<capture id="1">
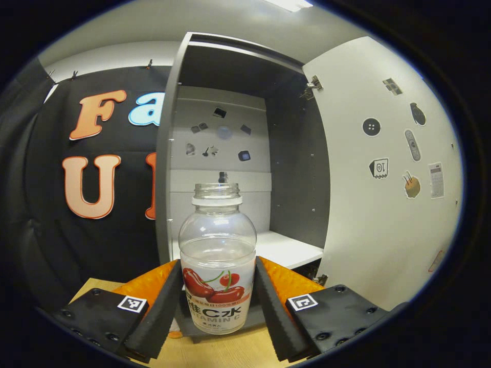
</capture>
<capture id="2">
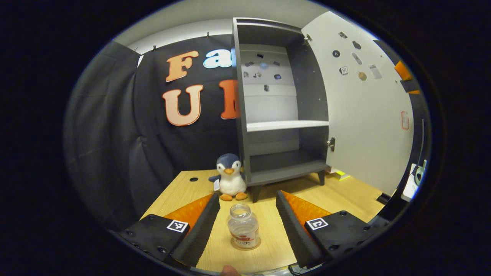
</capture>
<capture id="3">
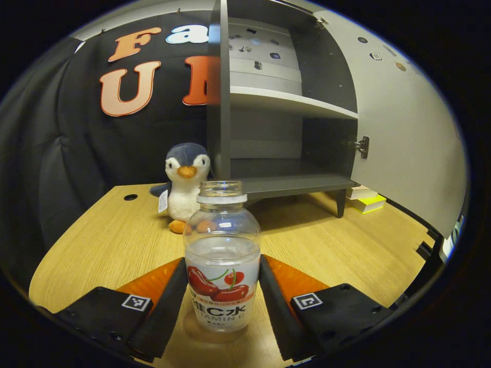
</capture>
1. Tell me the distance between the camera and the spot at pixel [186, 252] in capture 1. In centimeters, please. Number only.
10.7
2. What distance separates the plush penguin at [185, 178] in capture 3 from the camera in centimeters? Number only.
30.9
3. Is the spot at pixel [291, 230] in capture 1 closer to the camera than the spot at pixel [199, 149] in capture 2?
yep
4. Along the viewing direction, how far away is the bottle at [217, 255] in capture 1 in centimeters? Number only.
10.4
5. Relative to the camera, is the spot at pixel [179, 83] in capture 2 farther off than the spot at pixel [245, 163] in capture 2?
yep
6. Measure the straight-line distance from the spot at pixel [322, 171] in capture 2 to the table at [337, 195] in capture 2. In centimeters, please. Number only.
15.0
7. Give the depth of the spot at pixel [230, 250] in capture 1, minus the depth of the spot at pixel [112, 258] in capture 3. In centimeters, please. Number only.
-11.5
